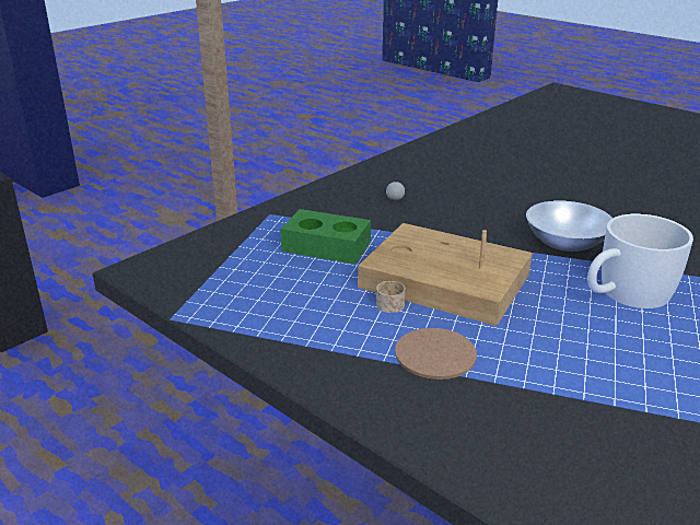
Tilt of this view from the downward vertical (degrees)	61
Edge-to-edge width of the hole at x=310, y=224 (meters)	0.03
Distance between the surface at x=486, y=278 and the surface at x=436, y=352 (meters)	0.13
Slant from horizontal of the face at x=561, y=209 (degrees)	62
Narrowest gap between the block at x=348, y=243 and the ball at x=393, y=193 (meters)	0.13
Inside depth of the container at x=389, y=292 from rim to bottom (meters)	0.02
